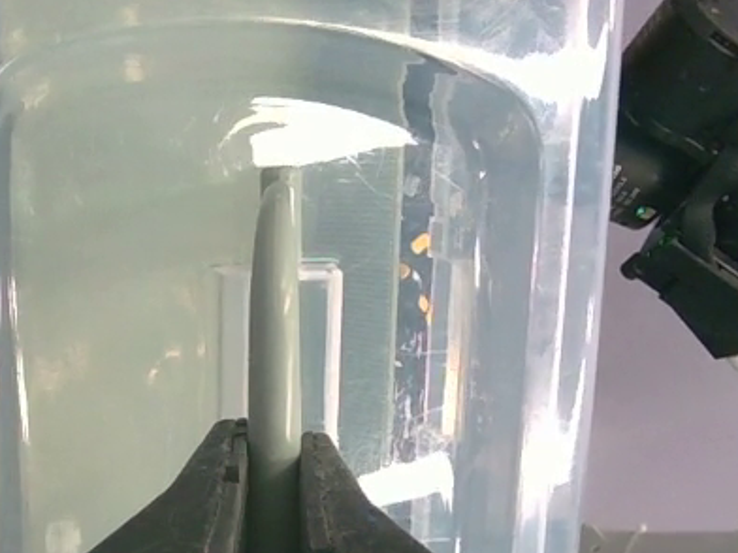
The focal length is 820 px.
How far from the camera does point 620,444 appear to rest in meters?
0.960

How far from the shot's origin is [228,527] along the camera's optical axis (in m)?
0.094

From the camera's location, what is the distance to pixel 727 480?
90.1 centimetres

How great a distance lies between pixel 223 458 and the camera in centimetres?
11.8

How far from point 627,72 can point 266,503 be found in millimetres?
285

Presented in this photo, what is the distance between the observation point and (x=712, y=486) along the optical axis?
0.913m

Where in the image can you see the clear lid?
[104,262]

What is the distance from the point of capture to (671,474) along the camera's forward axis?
93.5cm

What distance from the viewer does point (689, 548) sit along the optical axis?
0.582 metres

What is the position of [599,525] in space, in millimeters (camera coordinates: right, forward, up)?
(282, 1010, -307)

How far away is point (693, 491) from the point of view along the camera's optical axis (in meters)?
0.926

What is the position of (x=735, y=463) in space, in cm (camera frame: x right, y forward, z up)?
(38.7, 89.0, -20.0)

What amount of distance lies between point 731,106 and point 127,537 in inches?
12.46
